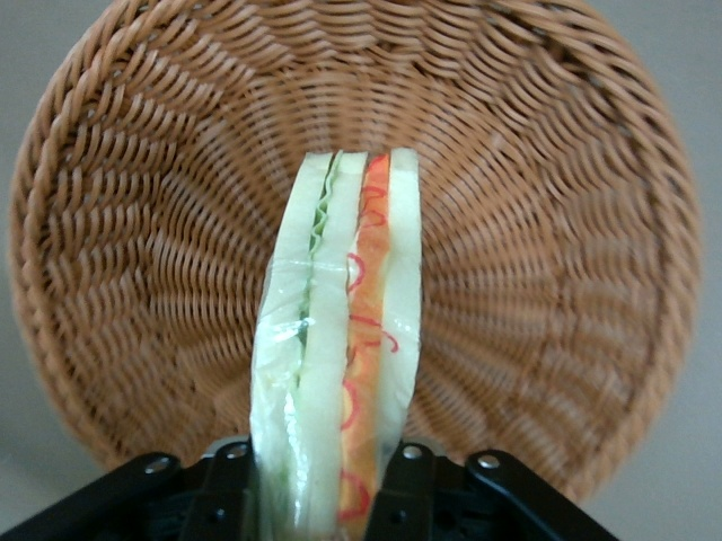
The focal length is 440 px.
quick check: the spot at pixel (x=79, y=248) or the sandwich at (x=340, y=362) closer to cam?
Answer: the sandwich at (x=340, y=362)
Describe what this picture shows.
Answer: A black gripper holds a sandwich in clear wrapping above a round brown woven basket on a grey surface.
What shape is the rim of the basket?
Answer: The rim of the basket is round.
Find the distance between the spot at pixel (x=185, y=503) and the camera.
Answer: 3.6 inches
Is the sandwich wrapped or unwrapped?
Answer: The sandwich is wrapped in clear plastic.
